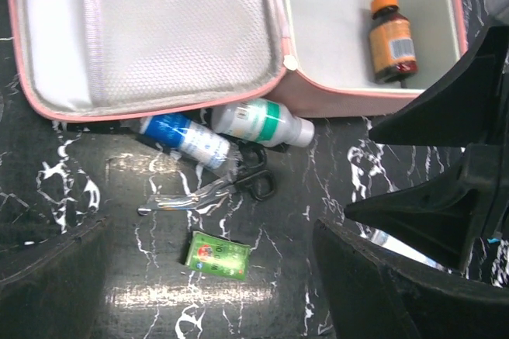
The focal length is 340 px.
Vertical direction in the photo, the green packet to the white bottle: up.
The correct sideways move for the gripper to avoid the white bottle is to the left.
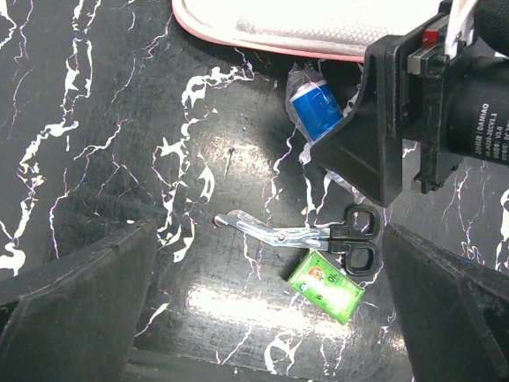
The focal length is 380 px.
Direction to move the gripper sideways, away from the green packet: left.
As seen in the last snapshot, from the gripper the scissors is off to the right.
